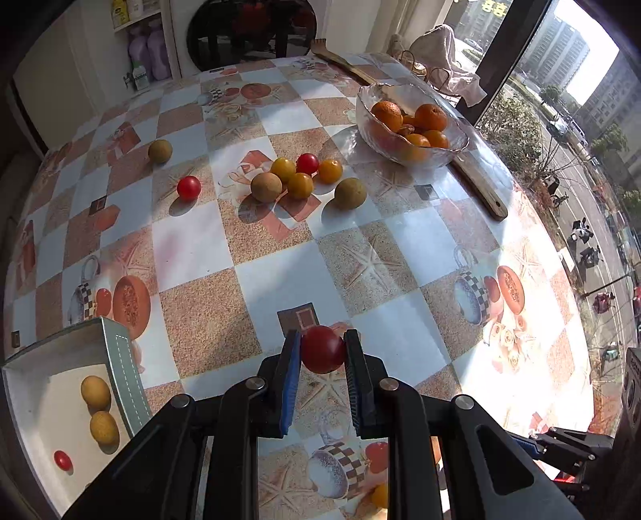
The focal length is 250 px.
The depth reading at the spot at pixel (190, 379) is 140mm.
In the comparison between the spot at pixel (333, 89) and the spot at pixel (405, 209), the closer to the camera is the spot at pixel (405, 209).
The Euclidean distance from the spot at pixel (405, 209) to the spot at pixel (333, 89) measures 221mm.
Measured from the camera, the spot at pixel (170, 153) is 194mm away.
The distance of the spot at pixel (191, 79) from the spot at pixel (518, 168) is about 1633mm.
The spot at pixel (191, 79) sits 269mm from the camera.
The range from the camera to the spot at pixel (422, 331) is 173mm.
